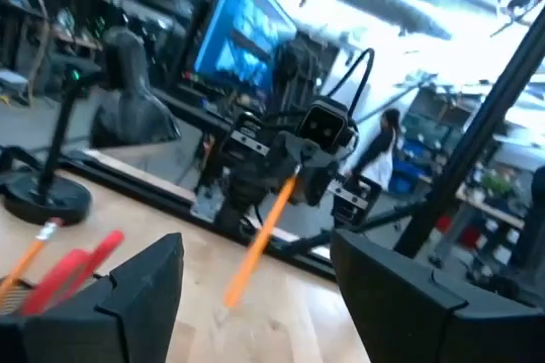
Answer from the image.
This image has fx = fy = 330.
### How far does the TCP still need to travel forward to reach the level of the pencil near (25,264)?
The pencil near (25,264) is 0.113 m ahead.

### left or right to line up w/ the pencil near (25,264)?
Easy: left.

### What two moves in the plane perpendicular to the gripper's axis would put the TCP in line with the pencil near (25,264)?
Move 0.161 m left and 0.085 m down.

